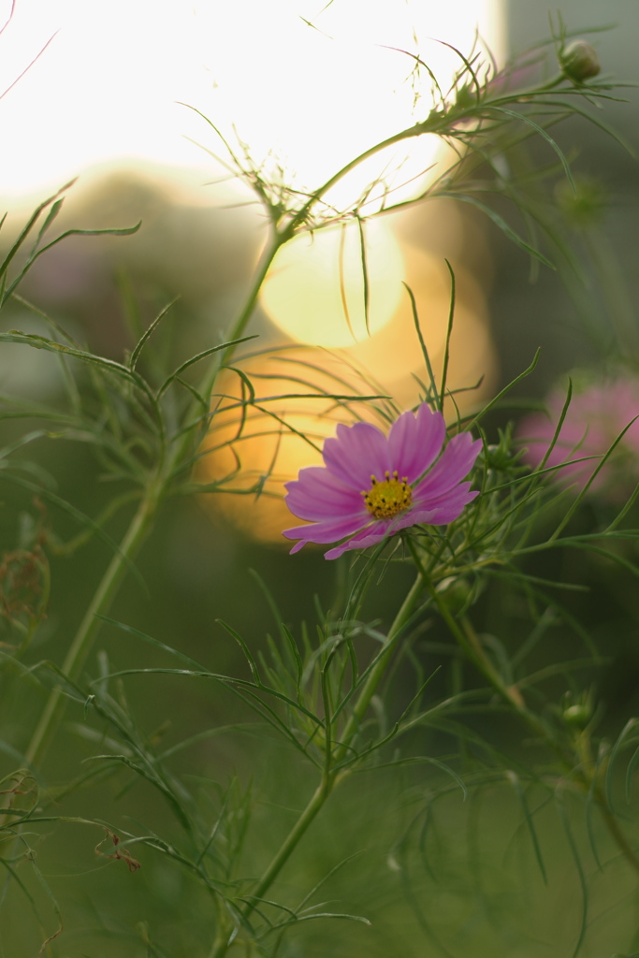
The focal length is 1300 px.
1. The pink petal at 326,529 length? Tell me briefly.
Best guess, 2.9 cm.
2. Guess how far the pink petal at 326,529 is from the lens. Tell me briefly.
Roughly 44.7 cm.
